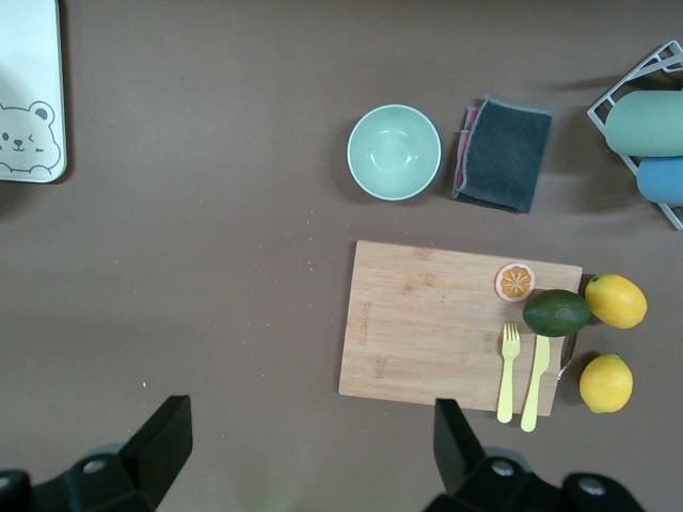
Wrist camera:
Input: Estimate how far from the lens the spot at (254, 148) is.
A. 300 millimeters
B. 583 millimeters
C. 79 millimeters
D. 154 millimeters
Output: B.
Input: What's the camera's distance to the cutting board seen at (449, 319)?
A. 394 millimeters
B. 256 millimeters
C. 608 millimeters
D. 937 millimeters
Output: C.
Input: How far away does the spot at (313, 129) sit from the point where this was shot?
A. 362 millimeters
B. 141 millimeters
C. 226 millimeters
D. 578 millimeters
Output: D.
Input: Quick one: depth of the spot at (78, 447)?
A. 664 millimeters
B. 371 millimeters
Output: A.
Input: what's the real distance the spot at (78, 447) to the cutting board seen at (449, 319)
A. 367 millimeters
B. 628 millimeters
Output: B.
Input: Find the real distance, not the image one, between the spot at (313, 129) and the spot at (378, 109).
A. 424 millimeters
B. 864 millimeters
C. 102 millimeters
D. 208 millimeters
Output: C.
Input: What depth does the camera see the spot at (378, 109) at?
A. 4323 millimeters
B. 2140 millimeters
C. 1060 millimeters
D. 525 millimeters
Output: D.
